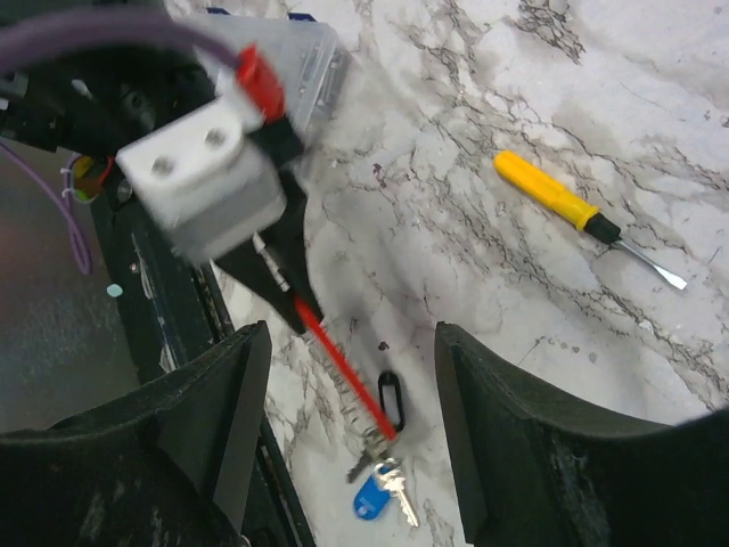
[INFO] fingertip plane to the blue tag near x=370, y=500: 0.008 meters
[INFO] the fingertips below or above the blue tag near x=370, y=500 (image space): above
